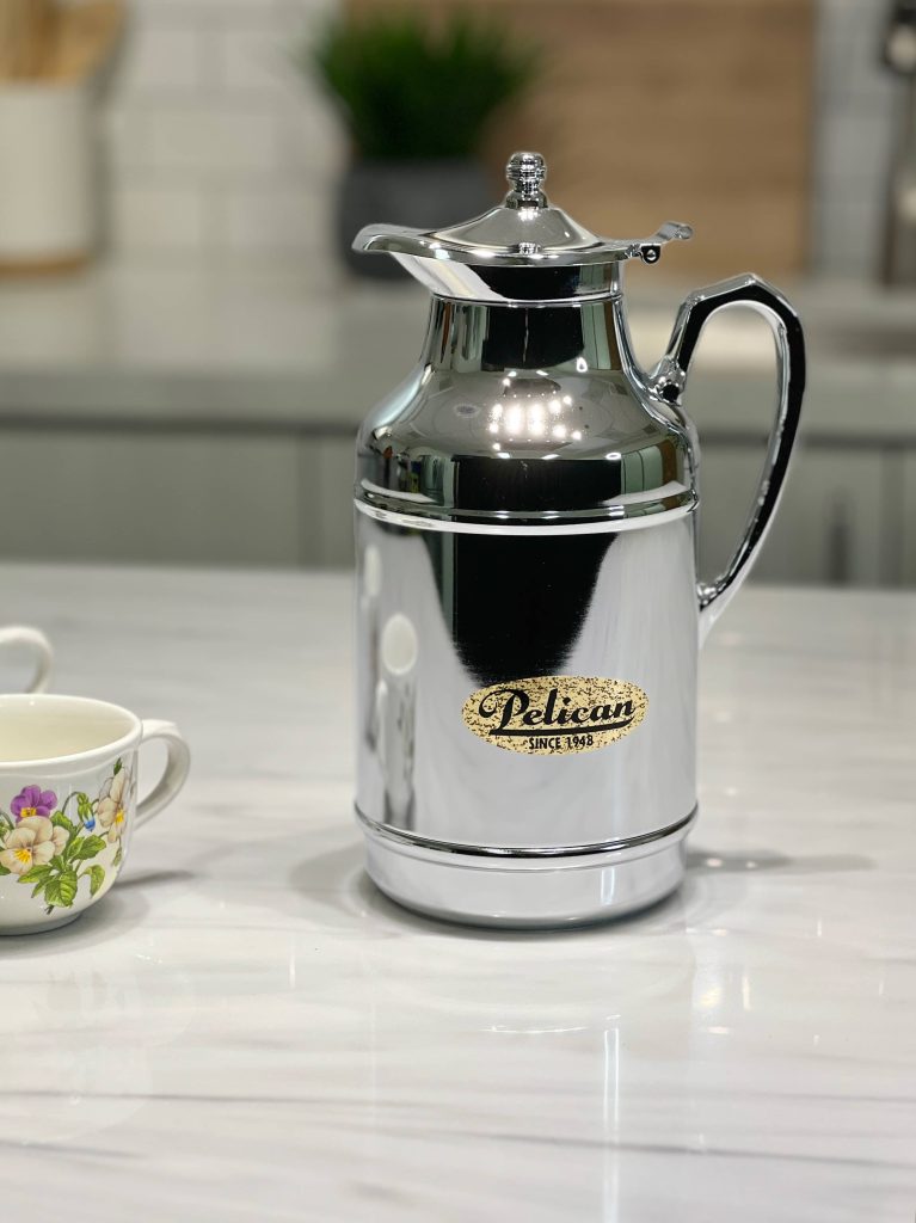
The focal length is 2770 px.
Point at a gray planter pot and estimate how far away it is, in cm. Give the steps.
Pixel: (405, 203)
Opposite edges: (338, 229), (485, 172)
Size in the image = √((485 − 338)² + (229 − 172)²) = 158 px
Real size ≈ 13.8 cm
Depth = focal length × real size ÷ size in the image = 2770 × 13.8 ÷ 158 = 241.9 cm
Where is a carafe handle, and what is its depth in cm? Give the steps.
Pixel: (780, 425)
Opposite edges: (704, 639), (744, 275)
Size in the image = √((744 − 704)² + (639 − 275)²) = 366 px
Real size ≈ 13.9 cm
Depth = focal length × real size ÷ size in the image = 2770 × 13.9 ÷ 366 = 105.2 cm
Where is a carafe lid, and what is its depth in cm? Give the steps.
Pixel: (517, 249)
Opposite edges: (354, 249), (692, 234)
Size in the image = √((692 − 354)² + (249 − 234)²) = 338 px
Real size ≈ 12.4 cm
Depth = focal length × real size ÷ size in the image = 2770 × 12.4 ÷ 338 = 101.6 cm
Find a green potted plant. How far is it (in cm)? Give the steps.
Pixel: (415, 114)
Opposite edges: (375, 275), (454, 13)
Size in the image = √((454 − 375)² + (275 − 13)²) = 274 px
Real size ≈ 24.3 cm
Depth = focal length × real size ÷ size in the image = 2770 × 24.3 ÷ 274 = 245.7 cm
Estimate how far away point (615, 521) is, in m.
1.00
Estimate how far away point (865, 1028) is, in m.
0.97
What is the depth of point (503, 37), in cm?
247.8
